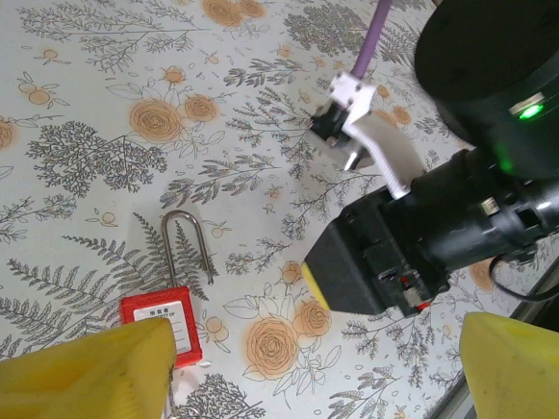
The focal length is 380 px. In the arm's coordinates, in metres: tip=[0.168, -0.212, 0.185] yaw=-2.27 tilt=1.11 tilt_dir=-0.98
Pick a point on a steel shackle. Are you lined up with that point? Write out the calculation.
Steel shackle: at (167, 243)
Where the gripper would land if it went straight down: (176, 395)
Error right in the image ≈ -0.024 m
Error up in the image ≈ 0.089 m
Image right, in the arm's axes = (cos(yaw), sin(yaw)) = (cos(-2.27), sin(-2.27)) = (-0.644, -0.765)
Image up, in the arm's axes = (-sin(yaw), cos(yaw)) = (0.765, -0.644)
Move = error right * image right + error up * image up = -0.024 * (-0.644, -0.765) + 0.089 * (0.765, -0.644) = (0.084, -0.039) m
Goal = tip + move = (0.168, -0.212) + (0.084, -0.039) = (0.252, -0.251) m
Distance to move = sqrt(0.084^2 + (-0.039)^2) = 0.093 m
Lined up (within 0.02 m)? 0.093 >= 0.02, so no
